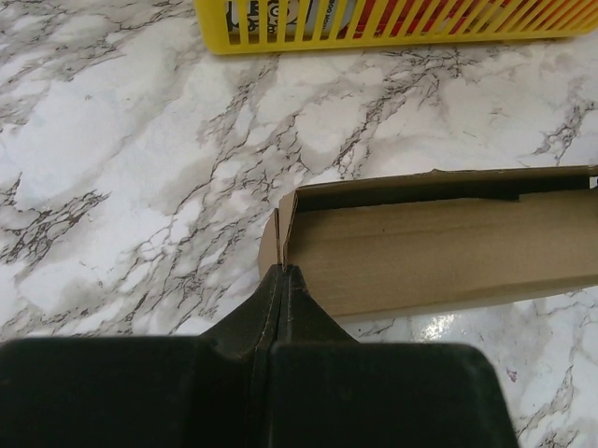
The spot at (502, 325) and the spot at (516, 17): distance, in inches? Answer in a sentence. From the spot at (502, 325) to the spot at (516, 17) it is 10.3 inches.
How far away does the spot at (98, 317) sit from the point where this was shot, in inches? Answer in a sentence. The depth of the spot at (98, 317) is 8.7 inches.
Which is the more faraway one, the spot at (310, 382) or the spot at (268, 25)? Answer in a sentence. Seen from the camera, of the spot at (310, 382) and the spot at (268, 25) the further one is the spot at (268, 25).
